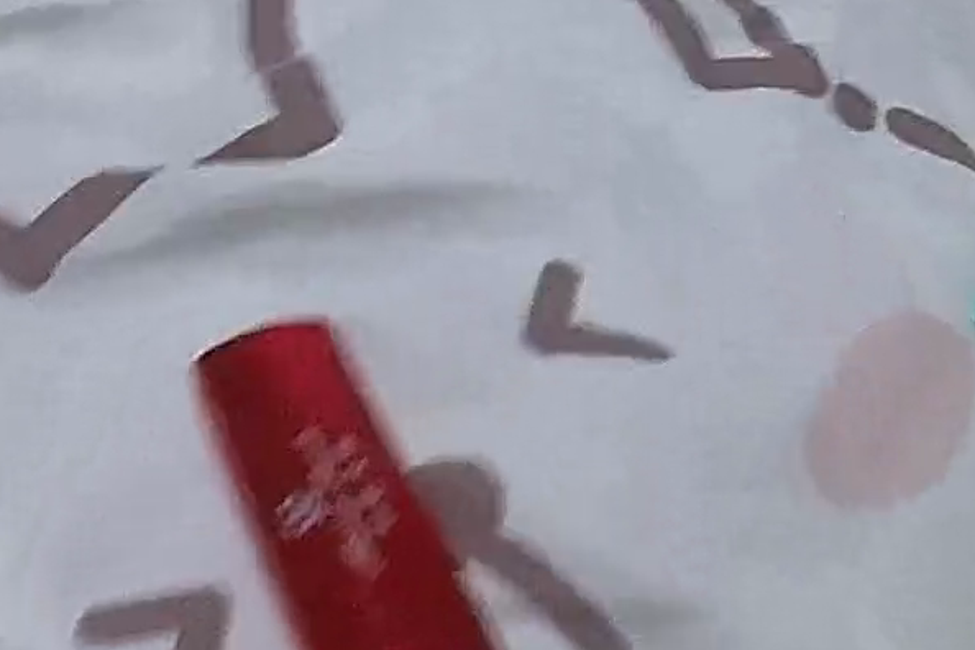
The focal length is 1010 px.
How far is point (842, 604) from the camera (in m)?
0.123
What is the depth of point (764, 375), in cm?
14.7
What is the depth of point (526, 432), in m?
0.141
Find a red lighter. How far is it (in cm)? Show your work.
Pixel: (363, 588)
Edge pixels: (289, 627), (451, 547)
Apparent size = √((451 - 289)² + (627 - 547)²) = 181 px
Physical size ≈ 2.2 cm
Distance = focal length · physical size / apparent size = 1010 · 2.2 / 181 = 12.3 cm
